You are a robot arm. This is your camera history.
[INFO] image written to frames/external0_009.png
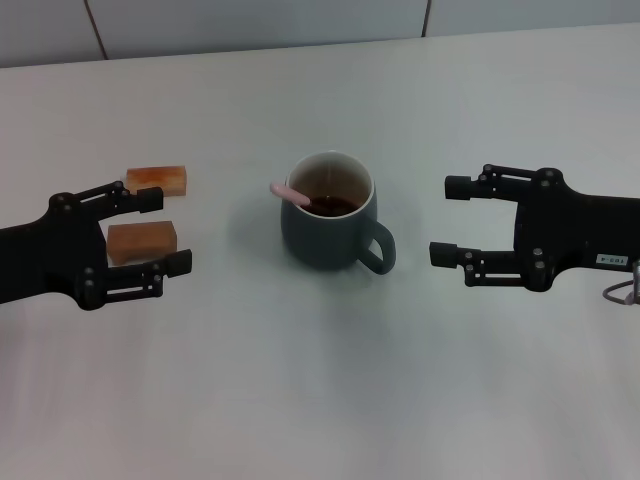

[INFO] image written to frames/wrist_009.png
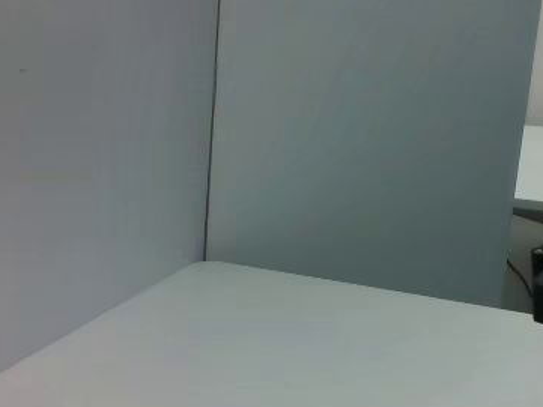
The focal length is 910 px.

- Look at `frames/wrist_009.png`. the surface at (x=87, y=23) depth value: 65.9 centimetres
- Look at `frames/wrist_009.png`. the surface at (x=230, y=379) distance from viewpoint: 65.1 centimetres
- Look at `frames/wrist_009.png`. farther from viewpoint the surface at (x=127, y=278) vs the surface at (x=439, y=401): the surface at (x=127, y=278)
